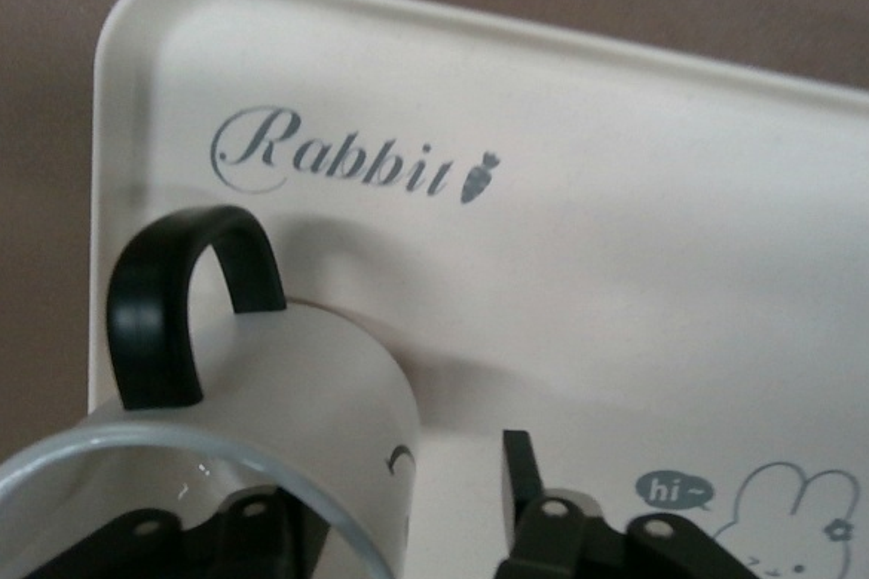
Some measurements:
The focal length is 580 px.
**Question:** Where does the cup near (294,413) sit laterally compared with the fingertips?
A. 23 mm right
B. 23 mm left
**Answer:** B

